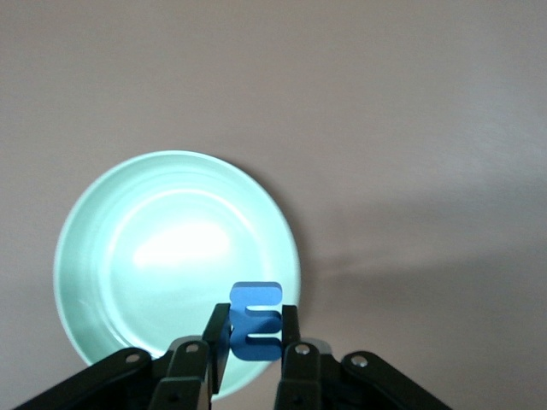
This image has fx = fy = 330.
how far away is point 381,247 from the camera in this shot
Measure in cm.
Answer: 26.9 cm.
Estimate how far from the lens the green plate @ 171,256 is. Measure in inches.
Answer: 11.0 in.
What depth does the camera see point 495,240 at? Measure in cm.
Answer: 26.0 cm.
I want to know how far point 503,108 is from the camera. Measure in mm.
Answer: 263 mm.
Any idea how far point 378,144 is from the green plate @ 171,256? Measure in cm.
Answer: 19.6 cm.
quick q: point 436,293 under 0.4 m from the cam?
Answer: Yes.
